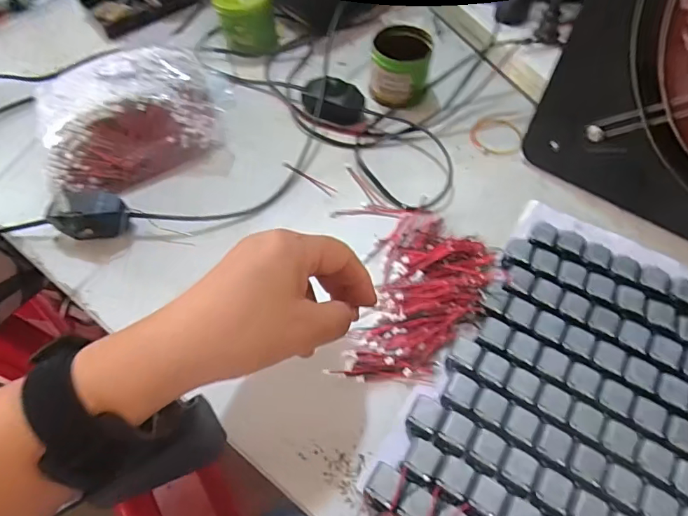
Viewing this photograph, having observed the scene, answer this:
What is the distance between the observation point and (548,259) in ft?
1.12

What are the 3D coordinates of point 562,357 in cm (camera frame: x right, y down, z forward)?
(14.0, 6.4, 30.3)

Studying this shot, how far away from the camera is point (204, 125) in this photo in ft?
1.36

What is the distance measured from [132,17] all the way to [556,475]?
586 mm

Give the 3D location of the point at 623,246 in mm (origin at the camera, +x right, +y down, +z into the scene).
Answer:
(210, -9, 355)

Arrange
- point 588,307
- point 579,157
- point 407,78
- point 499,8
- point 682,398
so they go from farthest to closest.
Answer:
point 499,8 > point 407,78 > point 579,157 > point 588,307 > point 682,398

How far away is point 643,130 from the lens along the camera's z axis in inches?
13.10

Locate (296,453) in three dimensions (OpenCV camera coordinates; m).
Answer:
(-0.029, 0.120, 0.289)

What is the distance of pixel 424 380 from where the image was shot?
310 millimetres

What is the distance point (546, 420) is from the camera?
28.2cm

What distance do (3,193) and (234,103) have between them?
0.714ft

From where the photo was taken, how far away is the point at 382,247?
365 millimetres

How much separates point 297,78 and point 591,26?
25.6 cm

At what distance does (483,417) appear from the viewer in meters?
0.28

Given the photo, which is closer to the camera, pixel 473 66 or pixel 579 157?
pixel 579 157

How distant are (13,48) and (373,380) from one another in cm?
53.3

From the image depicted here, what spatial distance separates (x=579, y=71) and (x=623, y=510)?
28.4 centimetres

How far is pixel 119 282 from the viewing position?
35.7 cm

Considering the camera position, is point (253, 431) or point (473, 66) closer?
point (253, 431)

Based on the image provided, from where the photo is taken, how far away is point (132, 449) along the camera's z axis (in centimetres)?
21.2

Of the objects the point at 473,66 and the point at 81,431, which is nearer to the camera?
the point at 81,431

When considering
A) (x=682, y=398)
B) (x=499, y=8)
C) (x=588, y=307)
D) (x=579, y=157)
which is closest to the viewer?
(x=682, y=398)

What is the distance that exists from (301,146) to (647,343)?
0.991ft
